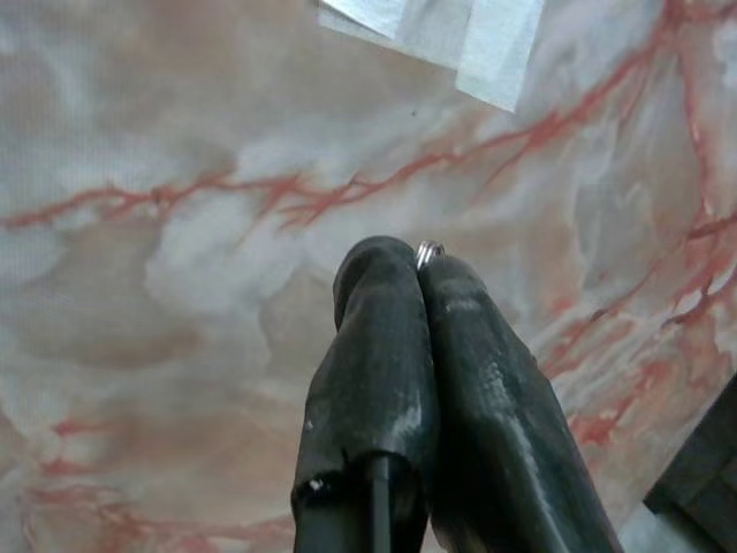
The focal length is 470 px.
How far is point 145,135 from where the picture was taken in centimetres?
15.5

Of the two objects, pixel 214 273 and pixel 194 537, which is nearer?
pixel 214 273

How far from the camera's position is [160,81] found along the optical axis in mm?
150

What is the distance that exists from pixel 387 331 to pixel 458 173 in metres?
0.170

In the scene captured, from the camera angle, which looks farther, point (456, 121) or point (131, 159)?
point (456, 121)

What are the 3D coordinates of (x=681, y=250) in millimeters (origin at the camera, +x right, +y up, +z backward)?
(243, 12, -348)

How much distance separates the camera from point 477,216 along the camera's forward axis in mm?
238

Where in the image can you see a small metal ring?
(428, 249)

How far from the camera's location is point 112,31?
0.455 ft

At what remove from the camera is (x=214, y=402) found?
22.2cm

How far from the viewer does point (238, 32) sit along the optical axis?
152 mm

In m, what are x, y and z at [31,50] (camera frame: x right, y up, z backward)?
(-0.095, 0.062, -0.133)

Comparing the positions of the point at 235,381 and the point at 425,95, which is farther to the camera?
the point at 235,381

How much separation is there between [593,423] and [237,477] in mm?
340

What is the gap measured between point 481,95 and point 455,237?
0.231 feet

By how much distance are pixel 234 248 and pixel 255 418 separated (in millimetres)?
100

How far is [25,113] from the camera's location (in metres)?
0.139

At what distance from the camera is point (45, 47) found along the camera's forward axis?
134 millimetres
